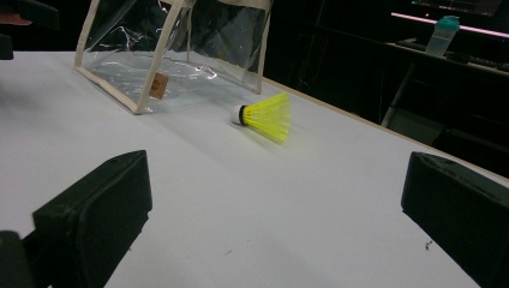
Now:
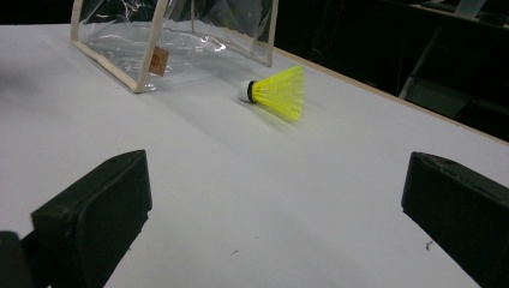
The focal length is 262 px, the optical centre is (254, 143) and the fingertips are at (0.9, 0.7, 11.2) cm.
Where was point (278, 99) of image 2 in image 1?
[267, 122]
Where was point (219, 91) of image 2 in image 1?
[212, 115]
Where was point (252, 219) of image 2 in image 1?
[244, 224]
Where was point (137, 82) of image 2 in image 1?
[137, 104]
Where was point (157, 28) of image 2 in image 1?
[159, 56]
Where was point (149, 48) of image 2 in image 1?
[151, 73]
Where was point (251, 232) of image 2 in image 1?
[243, 235]
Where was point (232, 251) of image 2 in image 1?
[225, 251]
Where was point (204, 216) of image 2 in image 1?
[199, 221]
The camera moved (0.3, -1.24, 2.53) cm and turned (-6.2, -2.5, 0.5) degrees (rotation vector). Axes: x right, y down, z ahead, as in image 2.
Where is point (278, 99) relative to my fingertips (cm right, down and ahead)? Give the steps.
In image 1: (267, 122)
Lens distortion: small
Without the rotation = (267, 122) rotated by (6.2, 2.5, -0.5) degrees = (278, 93)
Shift in y = 93 - 99 = -6 px, too small to triangulate
Estimated depth: about 30.3 cm
Right of the camera = (x - centre x) * depth / focal length = (278 - 254) * 30.3 / 262 = 2.8 cm
Down from the camera = (y - centre y) * depth / focal length = (99 - 143) * 30.3 / 262 = -5.1 cm
Offset = (right, down, depth) - fingertips = (2.8, -5.1, 30.3) - (0.9, 0.7, 11.2) = (1.9, -5.8, 19.1) cm
Between the fingers? no
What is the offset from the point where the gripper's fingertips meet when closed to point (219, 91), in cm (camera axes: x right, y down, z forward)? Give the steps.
In image 1: (212, 115)
Lens distortion: small
Without the rotation = (212, 115) rotated by (6.2, 2.5, -0.5) degrees = (223, 86)
Shift in y = 86 - 91 = -5 px, too small to triangulate
Estimated depth: about 35.1 cm
Right of the camera = (x - centre x) * depth / focal length = (219 - 254) * 35.1 / 262 = -4.7 cm
Down from the camera = (y - centre y) * depth / focal length = (91 - 143) * 35.1 / 262 = -7.0 cm
Offset = (right, down, depth) - fingertips = (-4.7, -7.0, 35.1) - (0.9, 0.7, 11.2) = (-5.6, -7.7, 23.9) cm
Between the fingers? no
